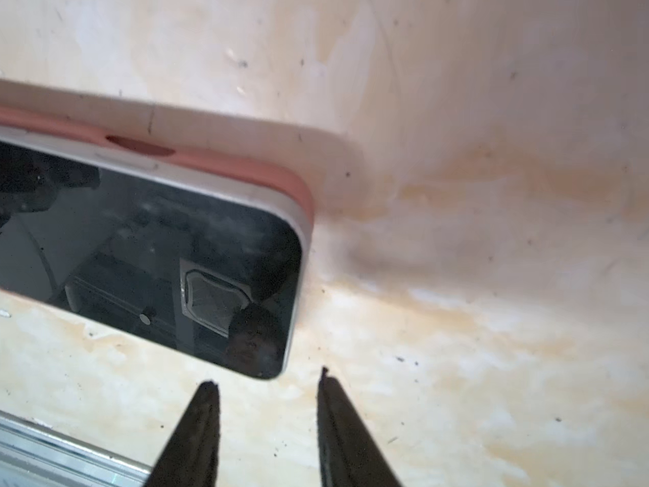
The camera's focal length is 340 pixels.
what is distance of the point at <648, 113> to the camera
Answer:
Estimated at 0.083 metres.
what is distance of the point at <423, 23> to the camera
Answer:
Estimated at 0.074 metres.
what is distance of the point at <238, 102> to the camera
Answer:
Estimated at 0.085 metres.
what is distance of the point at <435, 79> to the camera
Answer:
Estimated at 0.081 metres.
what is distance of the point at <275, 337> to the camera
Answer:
Estimated at 0.112 metres.
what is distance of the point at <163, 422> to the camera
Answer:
Estimated at 0.184 metres.
